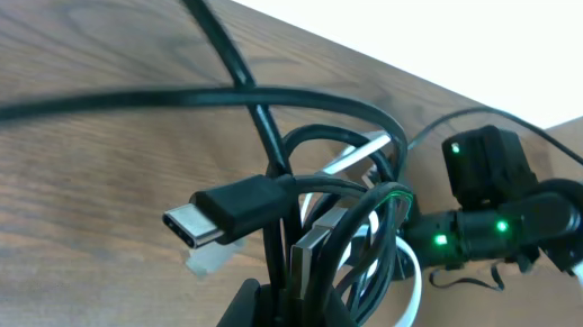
the spot at pixel (561, 34) camera range = 58.2 centimeters.
camera-to-spot at pixel (89, 319) distance = 31.6 centimeters.
farther of the spot at pixel (307, 287) and the spot at pixel (468, 275) = The spot at pixel (468, 275).
the spot at pixel (424, 57) distance to camera = 64.0 centimeters.
greater camera distance (the spot at pixel (377, 101), the spot at pixel (12, 110)) = The spot at pixel (377, 101).
3D dist the spot at pixel (424, 57) to the spot at pixel (468, 275) = 37.7 centimeters.
3D distance between the spot at pixel (12, 110) and the spot at pixel (307, 287) = 36.9 centimeters.
